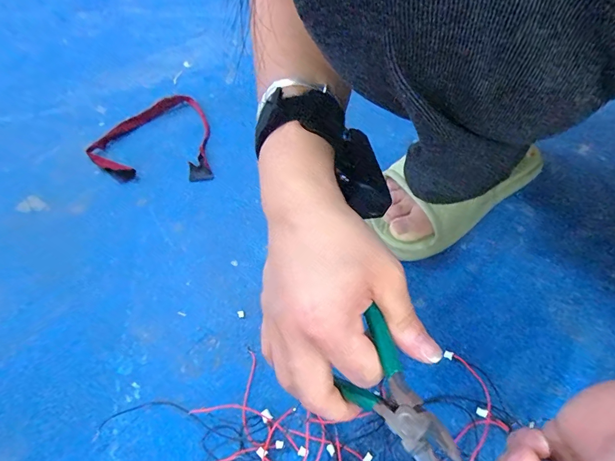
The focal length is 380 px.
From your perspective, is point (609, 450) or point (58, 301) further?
point (58, 301)

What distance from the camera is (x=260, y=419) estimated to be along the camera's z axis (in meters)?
0.302

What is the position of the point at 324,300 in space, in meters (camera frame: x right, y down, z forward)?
(0.008, 0.033, 0.179)

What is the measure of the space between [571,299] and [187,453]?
0.373 m

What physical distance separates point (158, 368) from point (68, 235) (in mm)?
202

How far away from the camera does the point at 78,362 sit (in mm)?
338

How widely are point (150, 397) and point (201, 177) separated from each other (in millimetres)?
258

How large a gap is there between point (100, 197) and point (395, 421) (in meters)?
0.424

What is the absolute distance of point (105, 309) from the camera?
370 millimetres

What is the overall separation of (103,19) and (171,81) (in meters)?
0.301

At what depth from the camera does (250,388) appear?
1.052ft

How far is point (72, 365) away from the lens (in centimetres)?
33.6

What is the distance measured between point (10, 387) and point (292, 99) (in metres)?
0.344

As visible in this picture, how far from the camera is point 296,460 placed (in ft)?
0.944

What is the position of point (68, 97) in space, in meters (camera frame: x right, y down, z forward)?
(-0.378, -0.211, 0.595)

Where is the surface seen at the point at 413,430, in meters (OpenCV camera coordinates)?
(0.048, 0.091, 0.171)

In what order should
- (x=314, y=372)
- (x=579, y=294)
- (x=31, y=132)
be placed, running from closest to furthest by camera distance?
(x=314, y=372), (x=579, y=294), (x=31, y=132)

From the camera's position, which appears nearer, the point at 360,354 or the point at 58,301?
the point at 360,354

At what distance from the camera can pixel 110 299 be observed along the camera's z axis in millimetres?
378

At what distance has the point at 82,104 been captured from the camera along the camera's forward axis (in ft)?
1.924

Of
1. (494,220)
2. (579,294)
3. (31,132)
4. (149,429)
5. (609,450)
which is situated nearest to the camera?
(609,450)

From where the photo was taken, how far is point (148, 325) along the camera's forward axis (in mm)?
358

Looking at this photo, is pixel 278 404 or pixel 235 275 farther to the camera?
pixel 235 275
